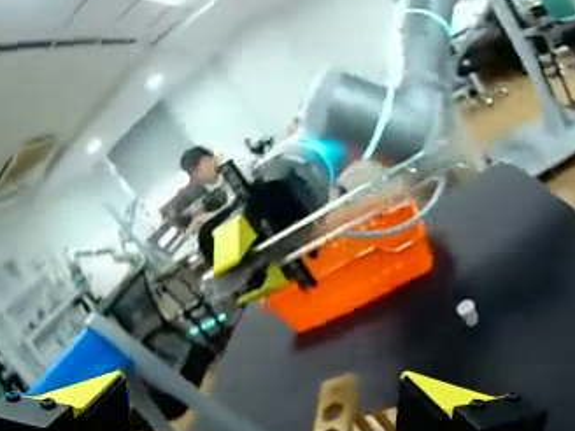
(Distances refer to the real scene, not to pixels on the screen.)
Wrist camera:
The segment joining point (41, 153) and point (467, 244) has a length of 4.7 metres.
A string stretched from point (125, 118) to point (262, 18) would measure 2.4 metres.
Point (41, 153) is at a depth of 3.8 metres.
